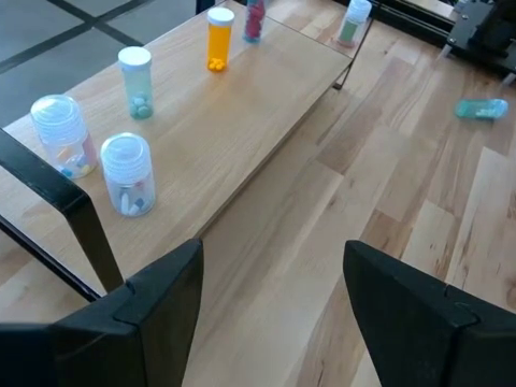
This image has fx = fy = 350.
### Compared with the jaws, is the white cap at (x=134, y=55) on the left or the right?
Left!

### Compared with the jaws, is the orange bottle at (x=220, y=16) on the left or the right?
Left!

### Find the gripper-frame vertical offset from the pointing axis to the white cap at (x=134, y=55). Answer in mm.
The gripper should go 67 mm up.

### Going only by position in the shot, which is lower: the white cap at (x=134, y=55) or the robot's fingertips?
In the shot, the robot's fingertips appear lower than the white cap at (x=134, y=55).

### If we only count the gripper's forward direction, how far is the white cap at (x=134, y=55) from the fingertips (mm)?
That'd be 210 mm.

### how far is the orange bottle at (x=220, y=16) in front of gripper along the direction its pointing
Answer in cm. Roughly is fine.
About 29 cm.

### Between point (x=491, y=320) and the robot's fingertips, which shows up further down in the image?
In the image, point (x=491, y=320) appears further down.

